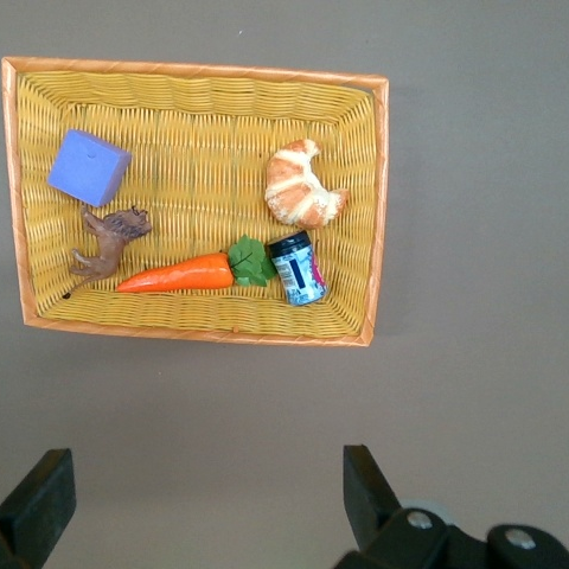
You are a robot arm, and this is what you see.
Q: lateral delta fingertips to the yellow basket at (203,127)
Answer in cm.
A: Just about 2.9 centimeters to the left.
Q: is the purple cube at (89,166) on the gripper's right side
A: No
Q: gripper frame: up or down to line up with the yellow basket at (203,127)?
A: It's up.
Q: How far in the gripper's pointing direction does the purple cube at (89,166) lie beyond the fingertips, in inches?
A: Close to 13.2 inches.
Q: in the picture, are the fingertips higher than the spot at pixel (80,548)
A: Yes.
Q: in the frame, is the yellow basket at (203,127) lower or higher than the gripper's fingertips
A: In the frame, the yellow basket at (203,127) appears higher than the gripper's fingertips.
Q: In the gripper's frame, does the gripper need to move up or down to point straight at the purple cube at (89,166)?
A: It's up.
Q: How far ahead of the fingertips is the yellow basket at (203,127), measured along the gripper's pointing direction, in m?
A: Something like 0.390 meters.
